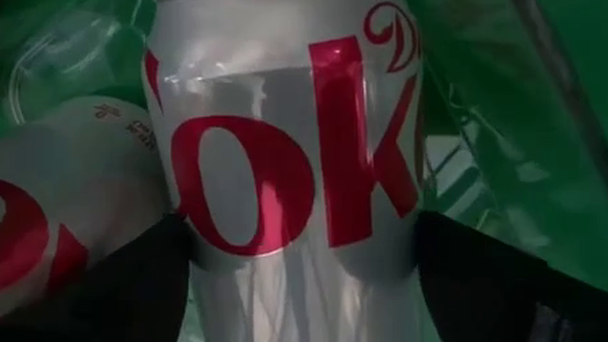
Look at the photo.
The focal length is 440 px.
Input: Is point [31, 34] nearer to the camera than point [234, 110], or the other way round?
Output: point [234, 110]
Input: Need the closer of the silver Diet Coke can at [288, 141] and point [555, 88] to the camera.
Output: silver Diet Coke can at [288, 141]
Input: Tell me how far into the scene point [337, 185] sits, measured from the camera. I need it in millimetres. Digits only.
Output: 85
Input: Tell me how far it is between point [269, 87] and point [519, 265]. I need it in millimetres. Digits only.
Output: 53
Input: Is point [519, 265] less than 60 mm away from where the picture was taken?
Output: No
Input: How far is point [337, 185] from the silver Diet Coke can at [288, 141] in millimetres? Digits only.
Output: 13
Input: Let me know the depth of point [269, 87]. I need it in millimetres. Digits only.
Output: 78
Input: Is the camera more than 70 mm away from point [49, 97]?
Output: Yes
